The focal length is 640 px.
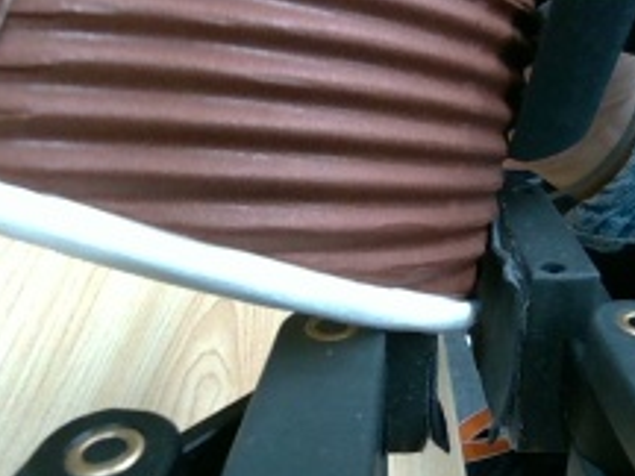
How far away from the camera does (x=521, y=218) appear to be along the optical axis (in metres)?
0.09

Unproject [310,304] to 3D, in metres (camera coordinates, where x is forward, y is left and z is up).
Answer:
(0.072, 0.001, -0.007)

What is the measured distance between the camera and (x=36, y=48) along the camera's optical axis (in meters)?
0.06

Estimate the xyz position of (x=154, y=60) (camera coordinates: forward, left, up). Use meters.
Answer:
(0.065, 0.015, 0.017)

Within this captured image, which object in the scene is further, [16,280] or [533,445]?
[16,280]

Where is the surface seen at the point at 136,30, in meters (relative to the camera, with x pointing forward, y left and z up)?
(0.065, 0.017, 0.020)

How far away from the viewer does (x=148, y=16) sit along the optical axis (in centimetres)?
6.4

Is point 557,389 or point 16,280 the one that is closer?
point 557,389

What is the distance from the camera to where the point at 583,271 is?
7.5cm

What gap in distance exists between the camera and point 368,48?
0.07 metres

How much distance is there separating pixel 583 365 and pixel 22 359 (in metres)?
0.24

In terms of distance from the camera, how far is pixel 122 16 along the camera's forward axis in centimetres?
6.4

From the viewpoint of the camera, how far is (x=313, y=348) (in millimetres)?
74

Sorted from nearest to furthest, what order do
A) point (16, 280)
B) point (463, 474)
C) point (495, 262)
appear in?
point (495, 262)
point (463, 474)
point (16, 280)

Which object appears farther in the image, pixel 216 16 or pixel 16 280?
pixel 16 280

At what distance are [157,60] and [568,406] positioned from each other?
0.06 metres

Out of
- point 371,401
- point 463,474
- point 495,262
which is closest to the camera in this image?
point 371,401

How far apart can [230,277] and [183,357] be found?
227mm

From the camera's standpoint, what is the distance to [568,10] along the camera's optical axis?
7.9cm

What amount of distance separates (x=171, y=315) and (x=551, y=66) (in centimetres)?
24.7

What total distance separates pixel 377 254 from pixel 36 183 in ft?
0.12

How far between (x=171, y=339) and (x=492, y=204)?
0.23 m

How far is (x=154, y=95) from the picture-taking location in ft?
0.22
